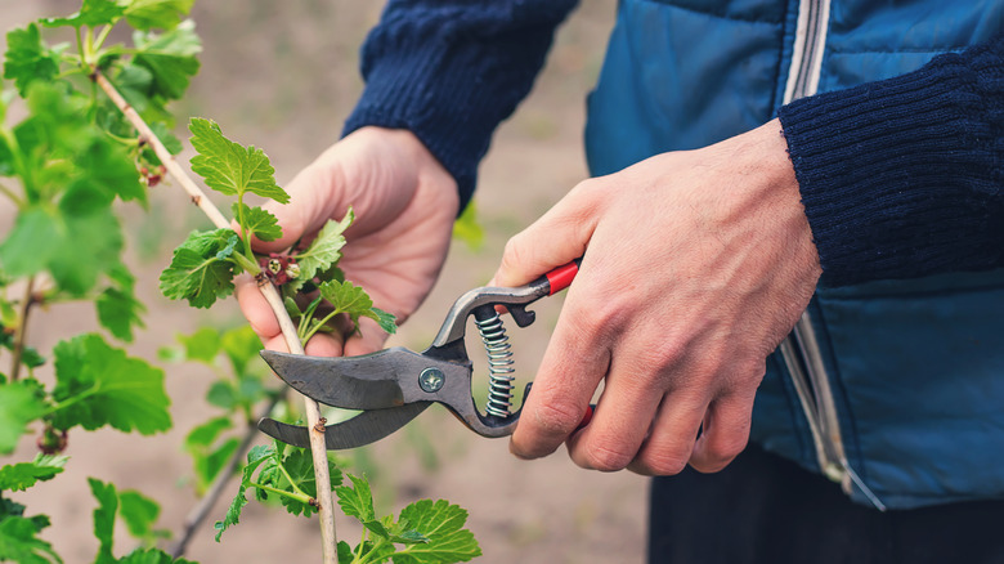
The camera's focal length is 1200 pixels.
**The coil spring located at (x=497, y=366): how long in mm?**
approximately 39 mm

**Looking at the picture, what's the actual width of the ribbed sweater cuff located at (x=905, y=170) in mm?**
approximately 106 mm

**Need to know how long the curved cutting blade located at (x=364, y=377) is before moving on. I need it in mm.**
approximately 78 mm

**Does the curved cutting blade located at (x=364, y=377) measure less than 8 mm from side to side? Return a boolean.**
false

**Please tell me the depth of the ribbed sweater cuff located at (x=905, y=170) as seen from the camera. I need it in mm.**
approximately 419 mm

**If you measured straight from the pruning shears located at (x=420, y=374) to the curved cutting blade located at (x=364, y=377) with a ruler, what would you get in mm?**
approximately 23 mm

